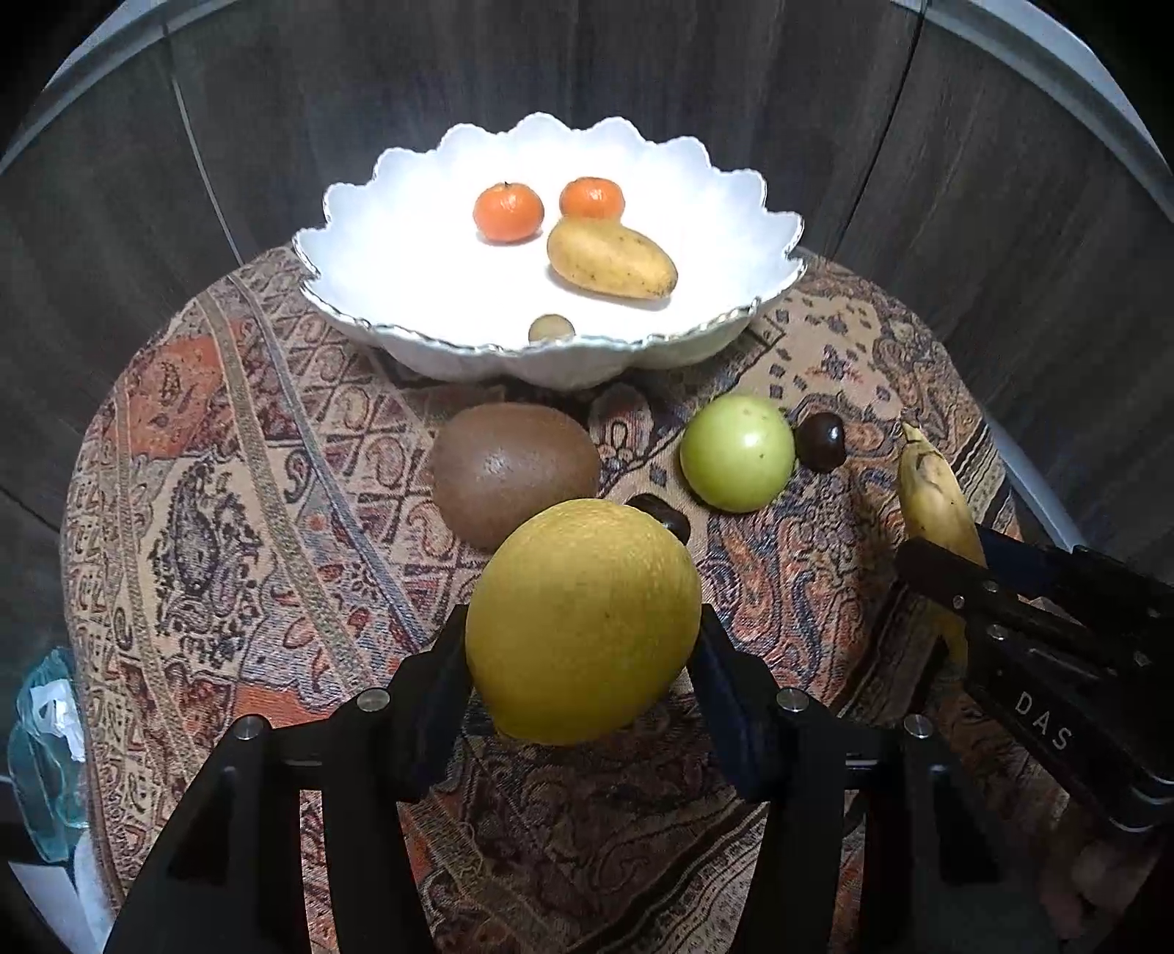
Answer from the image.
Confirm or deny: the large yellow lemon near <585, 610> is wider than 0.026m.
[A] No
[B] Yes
B
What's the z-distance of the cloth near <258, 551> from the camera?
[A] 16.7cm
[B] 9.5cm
A
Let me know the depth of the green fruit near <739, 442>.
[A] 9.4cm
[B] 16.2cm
B
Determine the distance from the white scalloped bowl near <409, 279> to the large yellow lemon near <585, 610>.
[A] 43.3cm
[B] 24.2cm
B
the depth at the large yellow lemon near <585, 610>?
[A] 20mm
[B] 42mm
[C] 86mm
C
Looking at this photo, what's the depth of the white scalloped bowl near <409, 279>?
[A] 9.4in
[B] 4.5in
A
